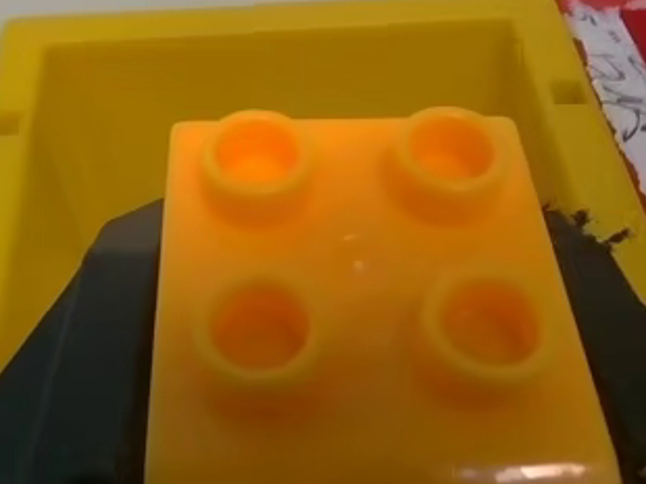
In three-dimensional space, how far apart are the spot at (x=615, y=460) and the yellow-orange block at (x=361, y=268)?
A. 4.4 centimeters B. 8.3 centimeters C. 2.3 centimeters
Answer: C
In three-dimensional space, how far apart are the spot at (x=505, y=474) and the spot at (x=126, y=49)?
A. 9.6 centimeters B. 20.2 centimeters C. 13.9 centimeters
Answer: C
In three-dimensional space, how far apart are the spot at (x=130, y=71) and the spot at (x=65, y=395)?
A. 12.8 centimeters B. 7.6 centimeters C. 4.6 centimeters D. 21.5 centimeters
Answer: A
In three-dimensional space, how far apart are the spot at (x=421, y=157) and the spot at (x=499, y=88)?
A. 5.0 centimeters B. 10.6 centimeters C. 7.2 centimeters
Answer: B
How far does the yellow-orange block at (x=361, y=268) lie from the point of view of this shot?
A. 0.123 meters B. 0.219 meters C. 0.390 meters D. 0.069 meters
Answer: D
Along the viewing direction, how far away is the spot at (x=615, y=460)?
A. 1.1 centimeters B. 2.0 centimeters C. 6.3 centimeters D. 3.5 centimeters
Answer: C
